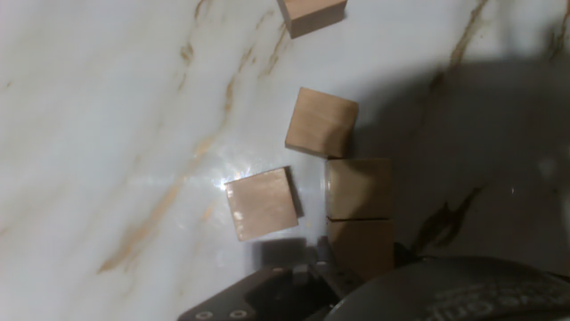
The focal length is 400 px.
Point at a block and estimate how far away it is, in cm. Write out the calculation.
Position in the image: (323, 119)
Opposite edges: (292, 116), (351, 133)
Apparent size = sqrt((351 - 292)^2 + (133 - 116)^2) = 61 px
Physical size ≈ 3.0 cm
Depth = focal length * physical size / apparent size = 400 * 3.0 / 61 = 19.7 cm
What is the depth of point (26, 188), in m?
0.224
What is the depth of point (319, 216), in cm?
22.4
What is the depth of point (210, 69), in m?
0.227
